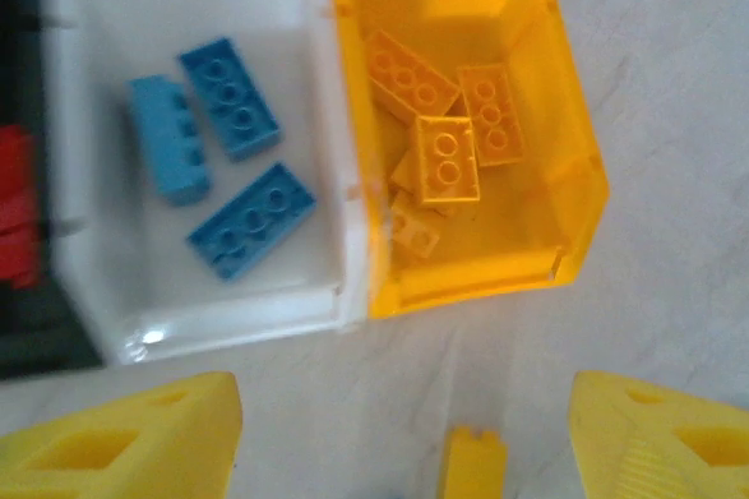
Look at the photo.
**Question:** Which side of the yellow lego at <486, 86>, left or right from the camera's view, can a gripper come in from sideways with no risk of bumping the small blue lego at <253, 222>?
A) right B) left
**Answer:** A

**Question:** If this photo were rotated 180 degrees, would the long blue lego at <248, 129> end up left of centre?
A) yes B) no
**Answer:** B

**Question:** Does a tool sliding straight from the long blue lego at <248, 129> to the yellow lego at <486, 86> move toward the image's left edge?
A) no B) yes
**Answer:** A

